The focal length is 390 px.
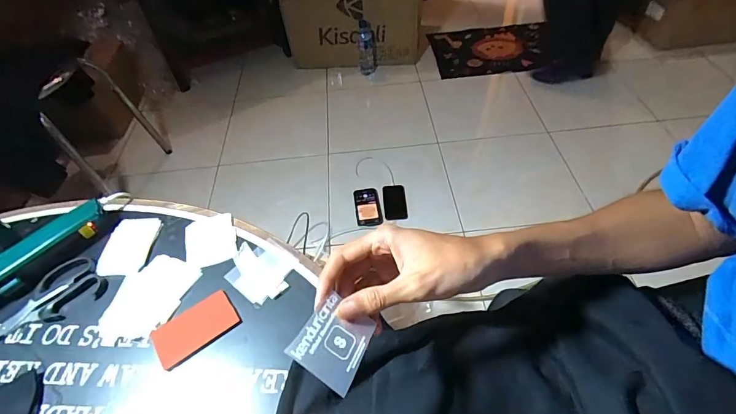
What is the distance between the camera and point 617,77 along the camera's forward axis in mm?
1624

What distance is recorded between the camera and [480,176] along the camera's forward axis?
1.341 meters

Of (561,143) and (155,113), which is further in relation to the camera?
(155,113)

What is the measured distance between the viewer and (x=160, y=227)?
532 mm

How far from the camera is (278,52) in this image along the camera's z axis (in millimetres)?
1853

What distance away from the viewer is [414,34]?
1671 millimetres

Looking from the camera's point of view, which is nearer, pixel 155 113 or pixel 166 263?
pixel 166 263

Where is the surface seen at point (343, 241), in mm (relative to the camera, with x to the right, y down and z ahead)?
(-75, 102, 1180)

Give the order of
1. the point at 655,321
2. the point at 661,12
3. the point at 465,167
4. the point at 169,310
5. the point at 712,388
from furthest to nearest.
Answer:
the point at 661,12
the point at 465,167
the point at 169,310
the point at 655,321
the point at 712,388

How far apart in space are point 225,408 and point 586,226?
1.277 feet

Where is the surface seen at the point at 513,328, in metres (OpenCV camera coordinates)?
(0.157, 0.131, 0.423)

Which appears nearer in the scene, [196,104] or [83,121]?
[83,121]

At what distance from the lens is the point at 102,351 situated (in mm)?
422

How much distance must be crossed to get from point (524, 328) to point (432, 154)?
993mm

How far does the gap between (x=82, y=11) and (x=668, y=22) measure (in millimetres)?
2392

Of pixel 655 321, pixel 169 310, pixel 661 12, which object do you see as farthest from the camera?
pixel 661 12

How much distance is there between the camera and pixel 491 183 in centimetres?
133.6

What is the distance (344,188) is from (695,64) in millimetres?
1592

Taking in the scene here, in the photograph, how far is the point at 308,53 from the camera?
1.665 m

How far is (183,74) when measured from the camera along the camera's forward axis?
1723 millimetres

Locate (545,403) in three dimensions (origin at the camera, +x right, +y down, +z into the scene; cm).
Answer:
(16.1, 17.8, 35.6)

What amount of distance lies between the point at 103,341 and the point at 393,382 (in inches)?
12.50

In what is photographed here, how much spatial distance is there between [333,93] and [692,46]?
1.520 meters
